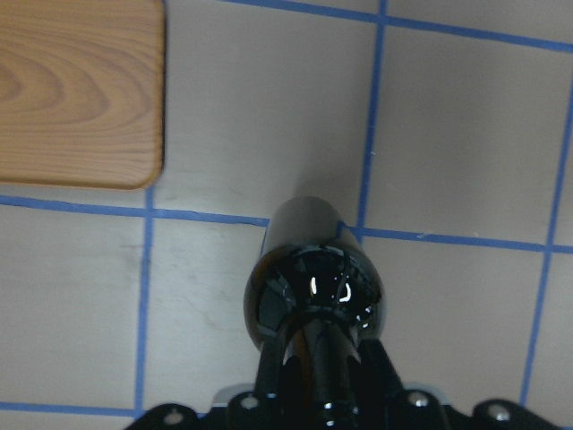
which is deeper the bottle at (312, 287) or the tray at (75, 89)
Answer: tray
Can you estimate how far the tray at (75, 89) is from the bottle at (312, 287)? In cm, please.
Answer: 38.3
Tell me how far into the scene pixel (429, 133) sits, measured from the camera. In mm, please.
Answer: 484
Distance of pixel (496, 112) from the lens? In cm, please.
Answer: 48.8
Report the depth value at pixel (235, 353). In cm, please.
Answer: 49.2
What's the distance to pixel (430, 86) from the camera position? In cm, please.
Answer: 47.8
